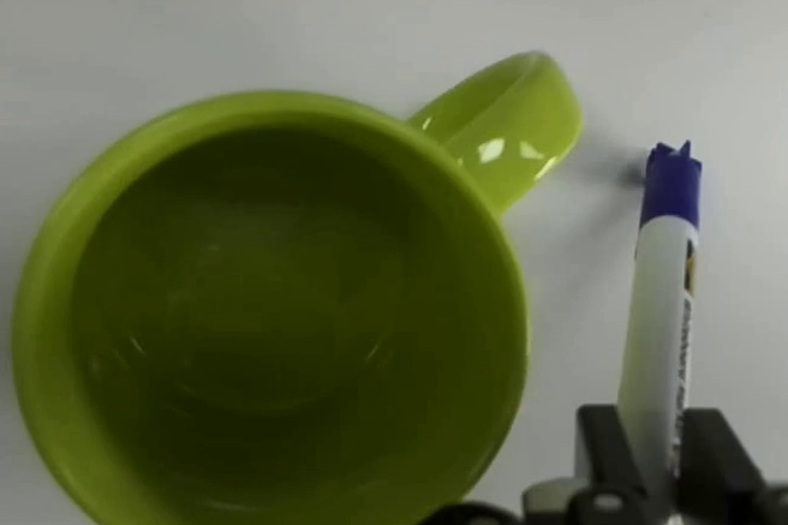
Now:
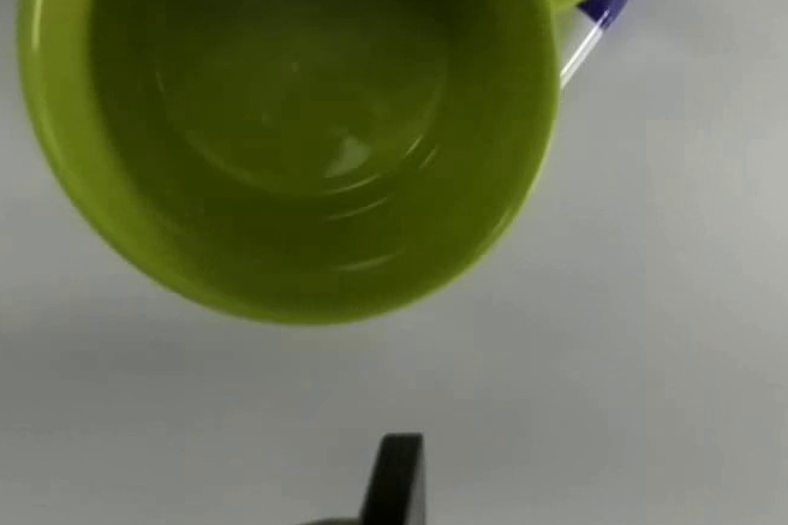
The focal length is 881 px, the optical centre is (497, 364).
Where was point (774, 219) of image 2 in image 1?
[701, 365]
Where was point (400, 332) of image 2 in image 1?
hidden
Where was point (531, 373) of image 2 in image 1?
out of view
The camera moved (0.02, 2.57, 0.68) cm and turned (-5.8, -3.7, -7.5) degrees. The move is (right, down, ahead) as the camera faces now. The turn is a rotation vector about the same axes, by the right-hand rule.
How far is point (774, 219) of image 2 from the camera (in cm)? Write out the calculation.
Match in image 1: (701, 365)
Lens distortion: small
With the camera's turn undone = (701, 365) rotated by (5.8, 3.7, 7.5) degrees = (767, 306)
Parallax in y = 306 − 219 = 87 px
Pixels from centre = 306 − 364 = -58 px
Depth = (focal length × move down − pixels from centre × move ahead) / parallax = (881 × 2.57 − (-58) × 0.68) / 87 = (2264.17 − (-39.44)) / 87 = 2303.61 / 87 = 26.5 cm
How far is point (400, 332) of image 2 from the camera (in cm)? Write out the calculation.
Match in image 1: hidden, so can't triangulate
Depth ≈ 25.4 cm
